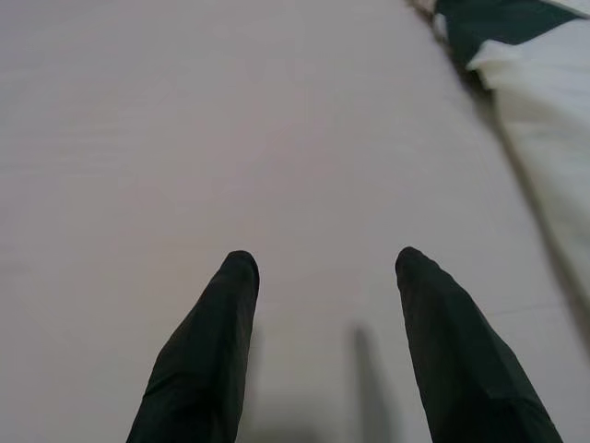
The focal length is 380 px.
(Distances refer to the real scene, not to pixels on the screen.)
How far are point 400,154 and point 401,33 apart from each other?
180 millimetres

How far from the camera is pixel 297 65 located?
1.020 feet

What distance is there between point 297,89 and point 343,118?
0.050 metres

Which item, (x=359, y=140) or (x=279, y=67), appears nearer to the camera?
(x=359, y=140)

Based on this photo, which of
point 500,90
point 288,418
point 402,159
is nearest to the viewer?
point 288,418

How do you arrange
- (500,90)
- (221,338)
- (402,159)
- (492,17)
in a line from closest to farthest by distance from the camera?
(221,338) → (402,159) → (500,90) → (492,17)

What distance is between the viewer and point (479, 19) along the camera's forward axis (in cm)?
31.3

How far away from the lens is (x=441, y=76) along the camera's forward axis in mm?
291

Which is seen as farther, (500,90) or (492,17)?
(492,17)

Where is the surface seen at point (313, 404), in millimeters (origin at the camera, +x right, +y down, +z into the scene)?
(6, 66, 136)

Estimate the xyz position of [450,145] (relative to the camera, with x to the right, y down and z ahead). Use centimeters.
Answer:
(9.5, -4.7, 23.5)

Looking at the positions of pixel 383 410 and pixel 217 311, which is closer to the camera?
pixel 217 311

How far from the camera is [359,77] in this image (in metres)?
0.295

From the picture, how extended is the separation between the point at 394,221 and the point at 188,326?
0.144 metres

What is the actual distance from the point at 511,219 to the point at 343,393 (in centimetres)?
12.7

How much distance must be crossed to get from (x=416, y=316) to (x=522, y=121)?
0.212m

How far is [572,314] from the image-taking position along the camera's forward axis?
161 mm

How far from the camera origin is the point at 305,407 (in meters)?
0.135

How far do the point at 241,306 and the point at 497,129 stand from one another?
231mm

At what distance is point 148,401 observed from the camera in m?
0.062

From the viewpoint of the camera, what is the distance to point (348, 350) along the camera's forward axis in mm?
148

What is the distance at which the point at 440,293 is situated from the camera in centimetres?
7.7

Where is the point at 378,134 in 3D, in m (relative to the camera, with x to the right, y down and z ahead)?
(0.052, -0.056, 0.245)
